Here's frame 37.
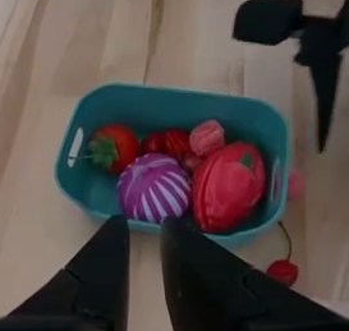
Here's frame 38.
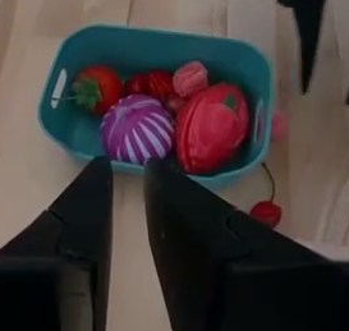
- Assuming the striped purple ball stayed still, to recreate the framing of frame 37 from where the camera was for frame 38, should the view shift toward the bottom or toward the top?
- toward the top
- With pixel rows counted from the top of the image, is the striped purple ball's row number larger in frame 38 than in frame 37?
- no
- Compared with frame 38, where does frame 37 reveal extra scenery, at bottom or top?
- top
